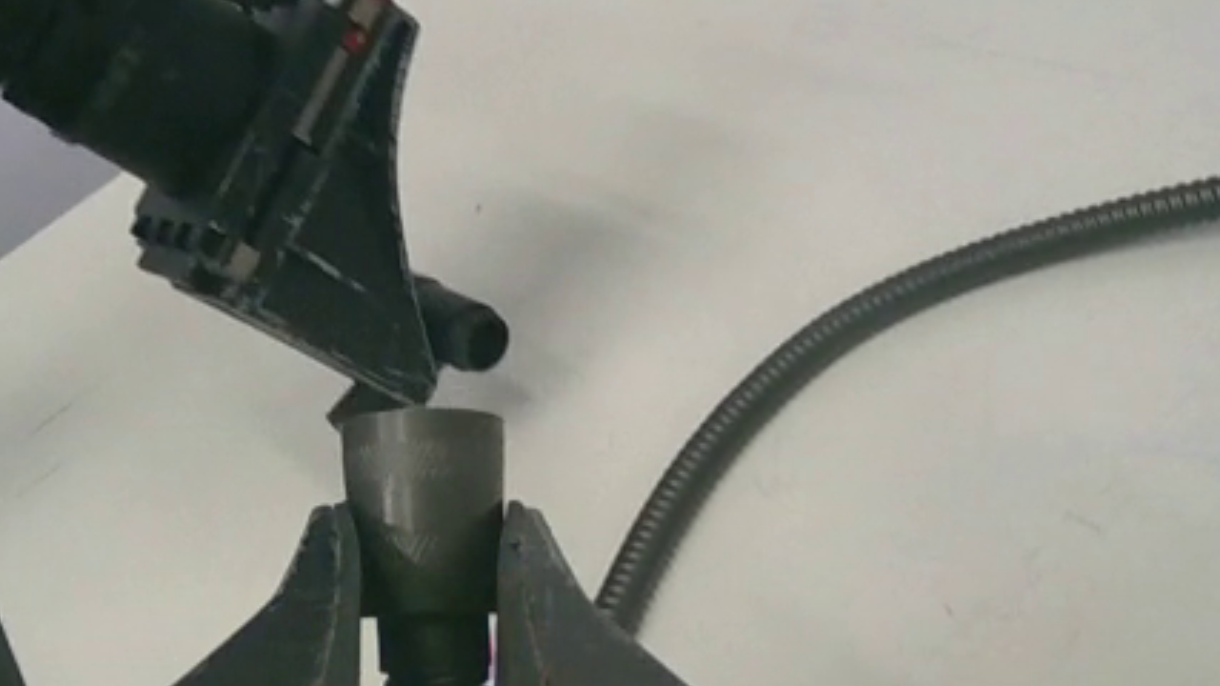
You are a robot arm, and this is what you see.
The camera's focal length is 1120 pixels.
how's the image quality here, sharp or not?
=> A bit soft and blurry
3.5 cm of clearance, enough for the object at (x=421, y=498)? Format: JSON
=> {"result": true}
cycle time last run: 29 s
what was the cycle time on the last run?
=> 29 s
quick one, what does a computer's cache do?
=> It keeps frequently used data close at hand so it can be accessed faster.
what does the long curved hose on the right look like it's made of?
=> It looks like ribbed, flexible metal conduit, though it could be dark plastic.
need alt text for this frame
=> Two dark robot grippers meet around a grey cylindrical part above a pale surface.
